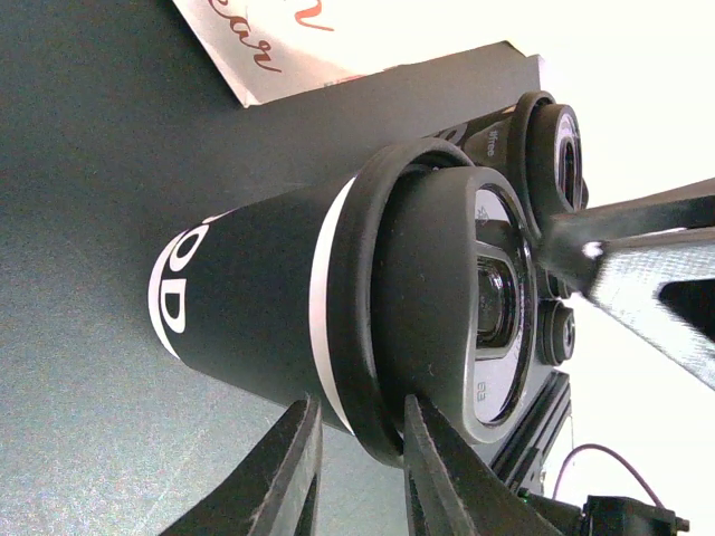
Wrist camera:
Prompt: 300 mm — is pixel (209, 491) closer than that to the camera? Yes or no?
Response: yes

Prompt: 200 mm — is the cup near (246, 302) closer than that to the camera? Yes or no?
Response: yes

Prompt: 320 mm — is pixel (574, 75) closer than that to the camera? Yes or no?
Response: no

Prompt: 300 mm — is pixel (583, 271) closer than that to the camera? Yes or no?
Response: yes

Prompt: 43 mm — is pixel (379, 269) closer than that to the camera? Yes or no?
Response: no

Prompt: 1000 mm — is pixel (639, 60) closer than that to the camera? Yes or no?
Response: yes

